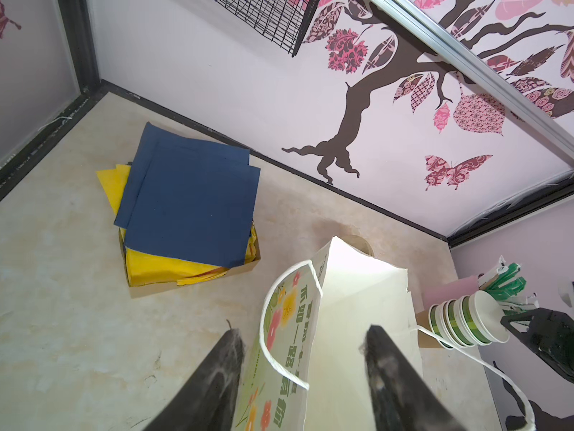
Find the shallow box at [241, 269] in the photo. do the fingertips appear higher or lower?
Lower
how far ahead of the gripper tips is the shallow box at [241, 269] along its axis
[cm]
Approximately 29.8cm
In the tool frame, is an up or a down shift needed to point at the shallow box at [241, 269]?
Down
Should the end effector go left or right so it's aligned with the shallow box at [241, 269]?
Left
